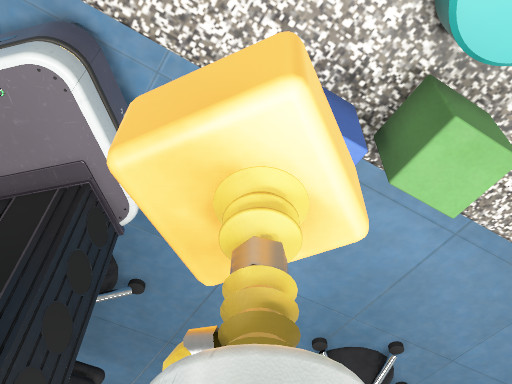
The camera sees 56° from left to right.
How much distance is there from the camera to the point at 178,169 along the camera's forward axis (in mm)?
118

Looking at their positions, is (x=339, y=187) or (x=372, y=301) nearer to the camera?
(x=339, y=187)

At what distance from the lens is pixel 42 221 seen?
3.977ft

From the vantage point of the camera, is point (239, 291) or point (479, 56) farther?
point (479, 56)

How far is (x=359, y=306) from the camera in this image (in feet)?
6.694

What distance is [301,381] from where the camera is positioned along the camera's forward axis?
0.066 metres

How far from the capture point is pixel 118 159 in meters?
0.118

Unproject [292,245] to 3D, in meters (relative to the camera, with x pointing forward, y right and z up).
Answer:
(0.113, 0.009, -0.013)

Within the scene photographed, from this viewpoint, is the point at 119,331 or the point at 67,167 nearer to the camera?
the point at 67,167

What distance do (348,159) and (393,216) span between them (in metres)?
1.653

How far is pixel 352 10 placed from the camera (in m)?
0.458

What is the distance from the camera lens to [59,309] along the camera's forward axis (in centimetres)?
107.5

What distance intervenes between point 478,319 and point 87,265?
5.504ft

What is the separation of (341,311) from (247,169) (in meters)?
2.047

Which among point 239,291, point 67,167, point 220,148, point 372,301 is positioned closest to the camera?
point 239,291

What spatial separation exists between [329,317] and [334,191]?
81.28 inches

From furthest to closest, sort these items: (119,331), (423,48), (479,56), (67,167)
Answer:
(119,331) → (67,167) → (423,48) → (479,56)

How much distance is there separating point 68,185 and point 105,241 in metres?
0.183

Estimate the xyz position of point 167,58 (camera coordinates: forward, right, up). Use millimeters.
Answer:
(1363, -251, 379)

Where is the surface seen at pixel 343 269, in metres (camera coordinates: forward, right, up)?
(1.898, 0.346, -0.306)

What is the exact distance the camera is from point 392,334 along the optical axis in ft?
7.088

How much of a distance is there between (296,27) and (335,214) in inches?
15.03

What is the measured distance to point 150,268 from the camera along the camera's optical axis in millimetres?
1911
